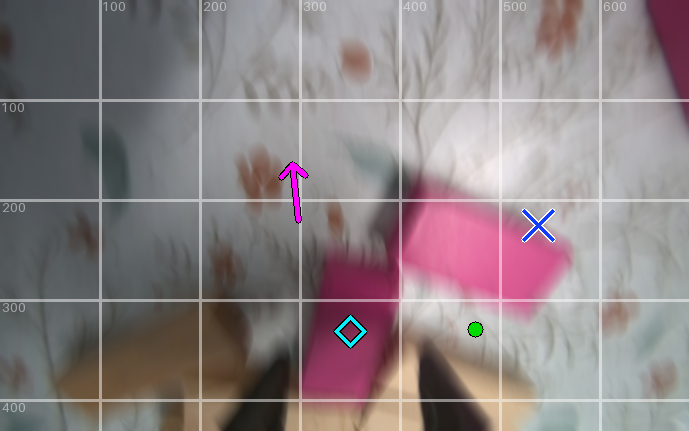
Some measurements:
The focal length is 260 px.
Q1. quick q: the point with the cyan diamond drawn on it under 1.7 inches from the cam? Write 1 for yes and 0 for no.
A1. 0

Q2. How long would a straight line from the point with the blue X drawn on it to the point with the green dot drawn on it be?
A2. 2.0 inches

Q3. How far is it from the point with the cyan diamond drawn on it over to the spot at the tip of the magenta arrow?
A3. 2.5 inches

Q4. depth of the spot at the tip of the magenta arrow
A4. 3.5 inches

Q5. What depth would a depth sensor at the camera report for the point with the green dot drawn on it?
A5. 4.6 inches

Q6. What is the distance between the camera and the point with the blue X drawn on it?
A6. 3.9 inches

